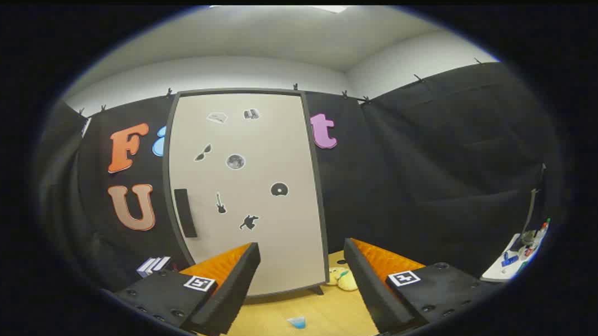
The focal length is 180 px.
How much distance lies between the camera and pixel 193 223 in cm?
34.7

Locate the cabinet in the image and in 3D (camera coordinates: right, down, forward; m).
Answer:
[247,192], at (-0.125, 0.066, 0.430)

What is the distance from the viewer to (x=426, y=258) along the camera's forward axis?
2.813 feet

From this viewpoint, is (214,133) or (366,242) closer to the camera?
(214,133)

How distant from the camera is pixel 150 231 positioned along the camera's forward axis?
0.610 m

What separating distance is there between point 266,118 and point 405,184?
104.5 centimetres

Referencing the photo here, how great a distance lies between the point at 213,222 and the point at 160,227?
1.796ft

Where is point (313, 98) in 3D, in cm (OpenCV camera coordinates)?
(9.7, -54.0, 115.4)

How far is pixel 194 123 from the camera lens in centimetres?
40.0

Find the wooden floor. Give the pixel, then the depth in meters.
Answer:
[322,317], 0.410 meters

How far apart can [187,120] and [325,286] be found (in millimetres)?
839

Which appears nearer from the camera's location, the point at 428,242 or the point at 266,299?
the point at 266,299

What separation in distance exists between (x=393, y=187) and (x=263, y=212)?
104.5cm

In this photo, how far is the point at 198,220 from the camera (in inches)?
14.58

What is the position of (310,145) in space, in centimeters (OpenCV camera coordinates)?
(3.3, -7.3, 51.0)

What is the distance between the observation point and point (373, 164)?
1.226 meters

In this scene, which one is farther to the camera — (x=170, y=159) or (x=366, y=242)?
(x=366, y=242)

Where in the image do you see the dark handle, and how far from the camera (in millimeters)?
(185, 212), 343 millimeters

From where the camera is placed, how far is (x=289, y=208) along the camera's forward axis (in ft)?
1.523

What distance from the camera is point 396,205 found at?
1122 mm
